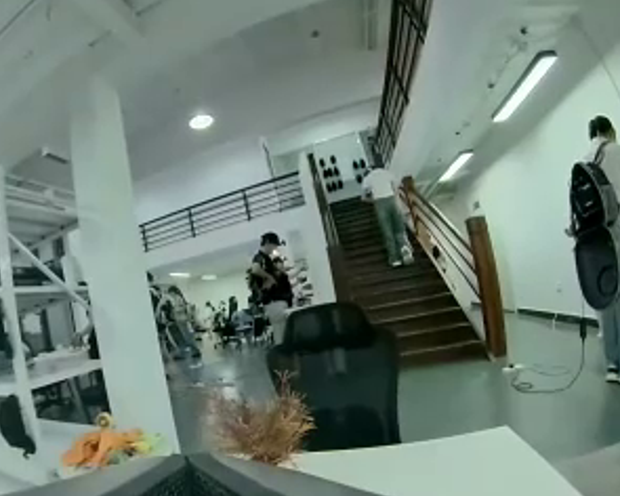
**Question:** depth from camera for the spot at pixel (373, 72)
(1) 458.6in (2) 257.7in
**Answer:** 2

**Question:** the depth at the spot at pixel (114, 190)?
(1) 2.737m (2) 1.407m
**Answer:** 2

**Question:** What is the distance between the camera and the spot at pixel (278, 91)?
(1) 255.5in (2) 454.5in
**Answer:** 1

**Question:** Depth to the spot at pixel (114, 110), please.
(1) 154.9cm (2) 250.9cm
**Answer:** 1

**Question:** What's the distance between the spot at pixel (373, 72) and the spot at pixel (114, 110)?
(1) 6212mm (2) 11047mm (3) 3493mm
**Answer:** 1

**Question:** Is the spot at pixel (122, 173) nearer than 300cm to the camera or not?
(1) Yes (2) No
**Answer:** 1

